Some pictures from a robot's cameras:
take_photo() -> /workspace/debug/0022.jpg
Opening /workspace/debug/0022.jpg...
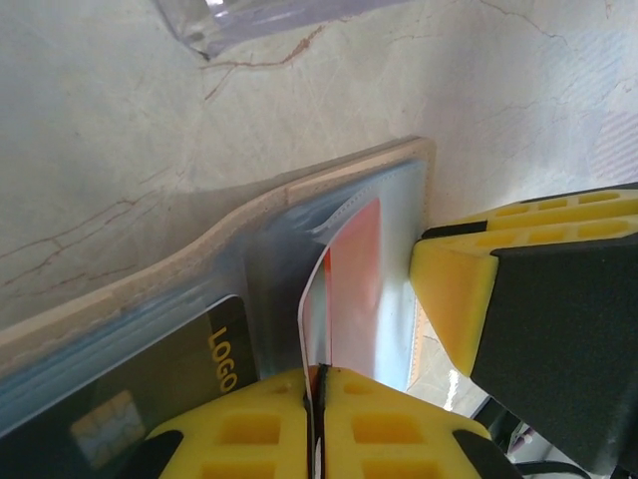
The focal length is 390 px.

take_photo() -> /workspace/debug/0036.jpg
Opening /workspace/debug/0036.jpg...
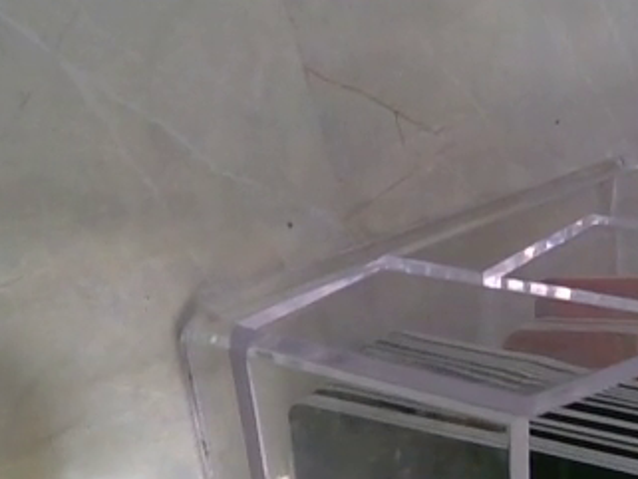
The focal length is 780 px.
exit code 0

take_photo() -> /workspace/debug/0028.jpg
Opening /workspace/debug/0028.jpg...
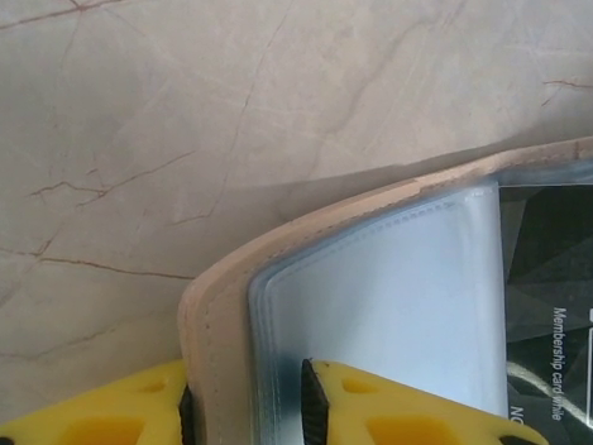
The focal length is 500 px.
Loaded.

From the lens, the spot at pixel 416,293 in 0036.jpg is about 119 millimeters away.
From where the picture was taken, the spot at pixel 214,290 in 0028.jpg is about 90 millimeters away.
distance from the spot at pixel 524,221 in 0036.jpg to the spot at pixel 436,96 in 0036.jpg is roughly 30 millimeters
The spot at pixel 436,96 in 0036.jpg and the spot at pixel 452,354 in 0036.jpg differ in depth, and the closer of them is the spot at pixel 452,354 in 0036.jpg.
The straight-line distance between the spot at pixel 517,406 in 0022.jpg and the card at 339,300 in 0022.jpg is 53 millimeters.
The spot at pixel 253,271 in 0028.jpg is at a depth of 93 millimeters.
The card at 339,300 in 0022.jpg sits 108 millimeters from the camera.
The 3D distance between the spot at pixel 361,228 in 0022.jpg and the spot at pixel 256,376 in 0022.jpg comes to 47 millimeters.
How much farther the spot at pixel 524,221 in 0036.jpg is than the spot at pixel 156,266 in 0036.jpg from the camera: 34 millimeters.
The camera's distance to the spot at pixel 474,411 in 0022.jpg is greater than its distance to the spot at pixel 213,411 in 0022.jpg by 196 millimeters.
